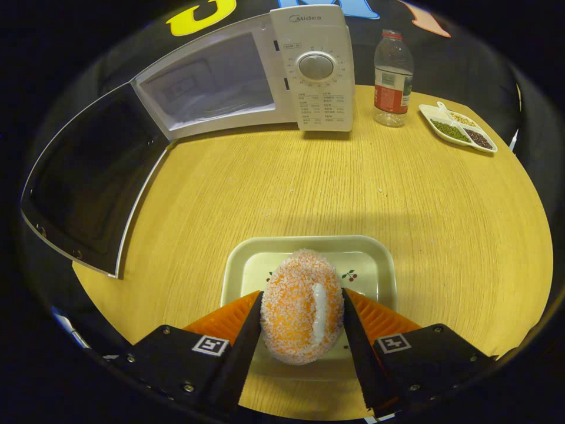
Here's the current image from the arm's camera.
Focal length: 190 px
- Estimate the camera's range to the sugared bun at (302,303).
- Roughly 10.4 centimeters from the viewpoint.
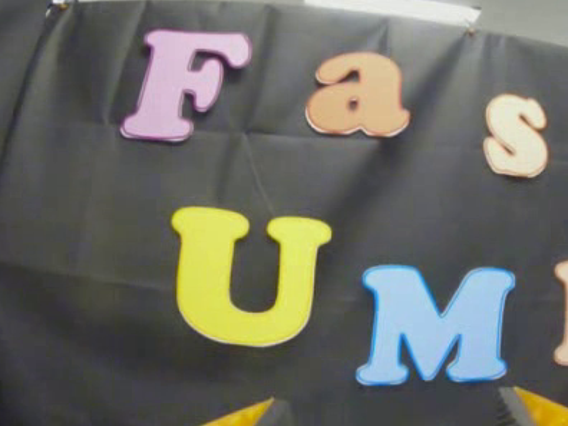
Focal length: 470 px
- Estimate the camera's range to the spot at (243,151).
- Roughly 117.1 centimeters from the viewpoint.
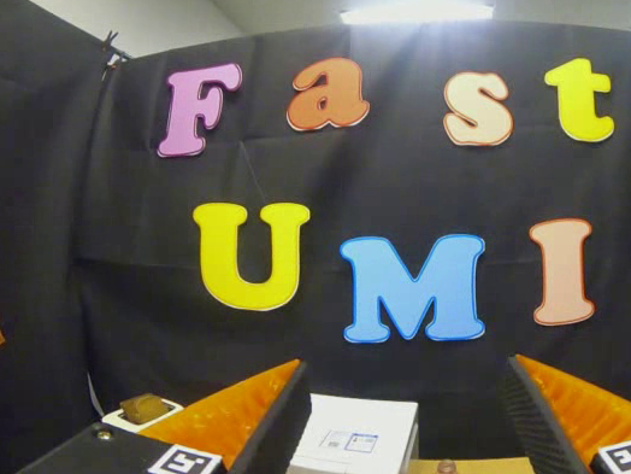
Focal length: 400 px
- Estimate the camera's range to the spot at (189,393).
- Roughly 100.6 centimeters from the viewpoint.
